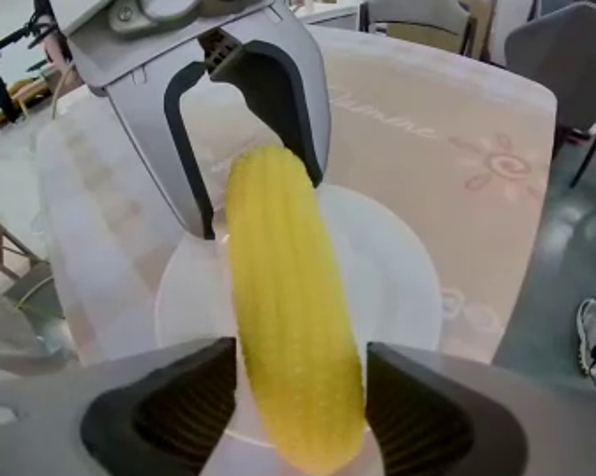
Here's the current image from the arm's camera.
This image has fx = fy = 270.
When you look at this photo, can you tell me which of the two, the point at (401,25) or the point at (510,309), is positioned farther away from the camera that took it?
The point at (401,25).

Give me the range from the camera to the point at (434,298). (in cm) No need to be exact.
14 cm.

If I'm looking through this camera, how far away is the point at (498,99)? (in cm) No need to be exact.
27 cm.

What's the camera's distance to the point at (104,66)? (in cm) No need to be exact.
9 cm.

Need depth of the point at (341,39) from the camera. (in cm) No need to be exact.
45 cm.

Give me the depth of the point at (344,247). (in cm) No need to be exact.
17 cm.

